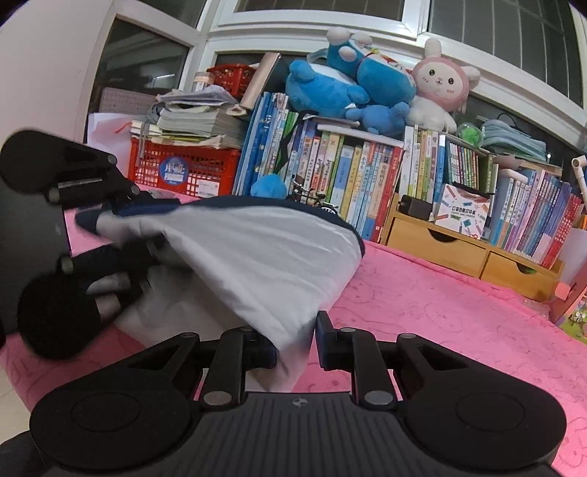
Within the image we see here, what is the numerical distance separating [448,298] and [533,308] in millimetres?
259

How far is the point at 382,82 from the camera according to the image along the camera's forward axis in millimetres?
508

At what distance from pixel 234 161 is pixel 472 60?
721mm

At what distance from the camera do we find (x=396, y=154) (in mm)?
538

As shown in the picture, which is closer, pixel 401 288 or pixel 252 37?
pixel 401 288

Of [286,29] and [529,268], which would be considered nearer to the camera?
[529,268]

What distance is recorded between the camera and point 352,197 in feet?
2.019

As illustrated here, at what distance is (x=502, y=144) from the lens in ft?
1.651

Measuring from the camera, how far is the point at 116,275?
5.39 inches

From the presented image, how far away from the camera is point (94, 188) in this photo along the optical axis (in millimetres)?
131

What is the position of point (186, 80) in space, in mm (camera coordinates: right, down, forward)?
(-394, -606, 768)

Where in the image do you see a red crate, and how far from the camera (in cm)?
[187, 169], 63.4 cm

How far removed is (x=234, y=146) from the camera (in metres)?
0.580

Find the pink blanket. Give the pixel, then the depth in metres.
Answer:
(440,301), 0.386 metres

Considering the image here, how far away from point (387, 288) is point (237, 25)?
92.5 centimetres

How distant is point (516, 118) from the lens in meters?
0.543

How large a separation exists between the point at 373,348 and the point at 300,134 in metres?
0.588

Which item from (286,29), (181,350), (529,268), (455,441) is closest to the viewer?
(455,441)

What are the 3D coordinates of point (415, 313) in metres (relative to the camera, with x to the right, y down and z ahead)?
(0.153, 0.077, 0.336)
